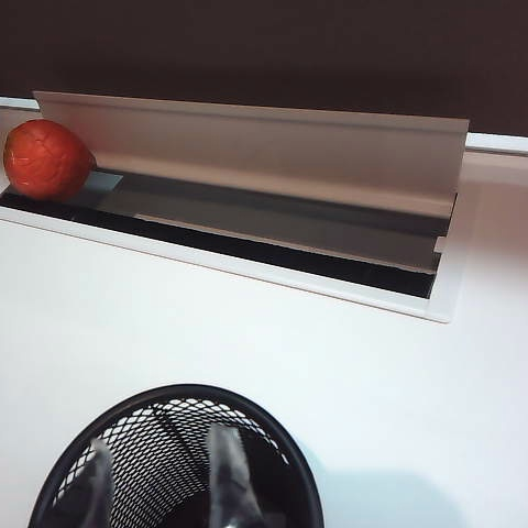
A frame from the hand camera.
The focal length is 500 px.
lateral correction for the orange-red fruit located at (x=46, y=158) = Left
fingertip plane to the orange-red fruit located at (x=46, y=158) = 0.347 m
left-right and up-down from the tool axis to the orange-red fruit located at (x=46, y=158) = Left 0.137 m; down 0.067 m
